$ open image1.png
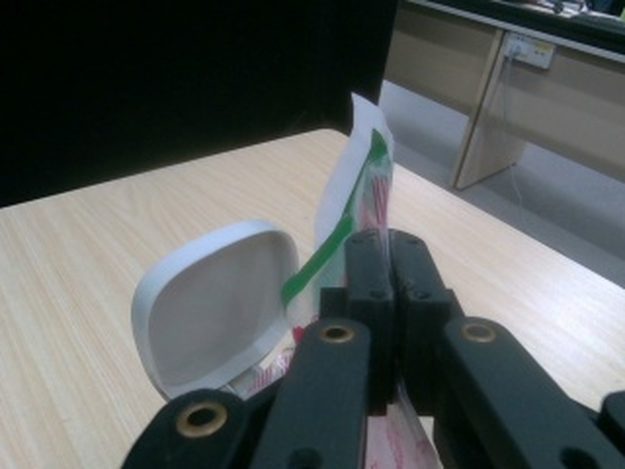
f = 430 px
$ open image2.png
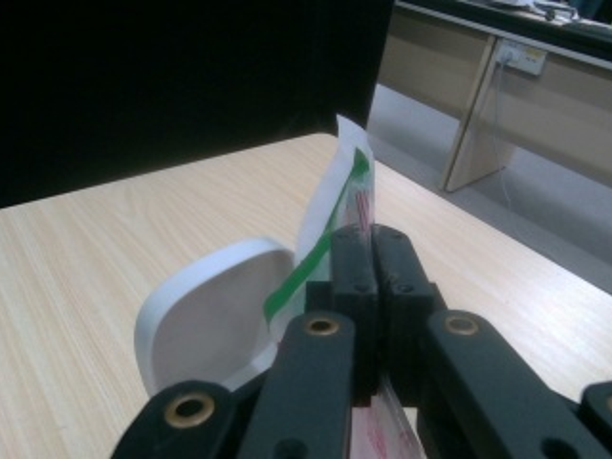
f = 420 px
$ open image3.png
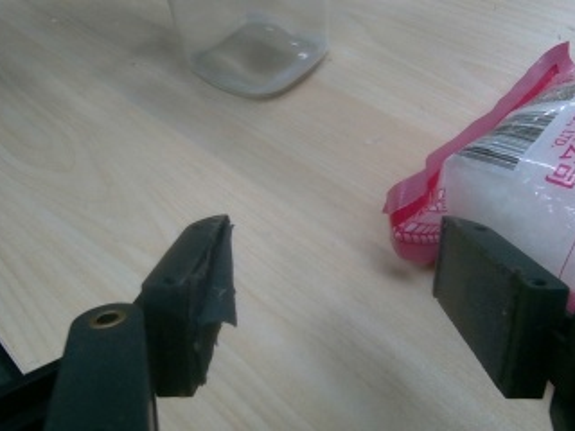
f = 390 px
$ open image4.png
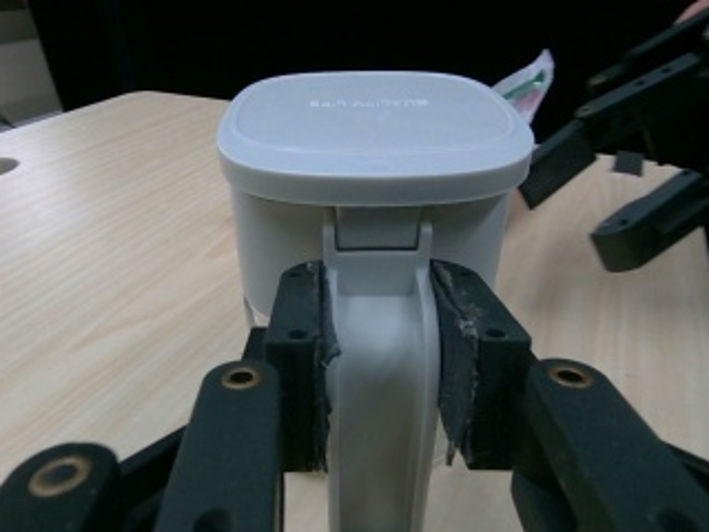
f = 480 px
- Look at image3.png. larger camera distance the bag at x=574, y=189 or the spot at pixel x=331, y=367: the spot at pixel x=331, y=367
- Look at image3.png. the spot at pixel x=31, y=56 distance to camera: 10.0 inches
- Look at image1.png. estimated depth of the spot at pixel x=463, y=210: 21.6 inches
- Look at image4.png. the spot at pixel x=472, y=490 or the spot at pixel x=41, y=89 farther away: the spot at pixel x=41, y=89
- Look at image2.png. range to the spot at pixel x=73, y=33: 26.2 inches
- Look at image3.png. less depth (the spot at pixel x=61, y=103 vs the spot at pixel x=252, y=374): the spot at pixel x=252, y=374
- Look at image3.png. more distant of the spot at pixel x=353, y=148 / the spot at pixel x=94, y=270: the spot at pixel x=353, y=148
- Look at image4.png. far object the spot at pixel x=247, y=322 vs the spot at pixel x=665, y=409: the spot at pixel x=247, y=322
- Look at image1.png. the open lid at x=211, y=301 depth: 6.9 inches
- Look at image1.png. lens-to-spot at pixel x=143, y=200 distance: 19.2 inches
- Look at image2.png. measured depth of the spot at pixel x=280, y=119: 42.6 inches
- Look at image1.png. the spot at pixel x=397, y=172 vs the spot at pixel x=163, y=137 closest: the spot at pixel x=397, y=172
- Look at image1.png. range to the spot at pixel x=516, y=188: 82.4 inches
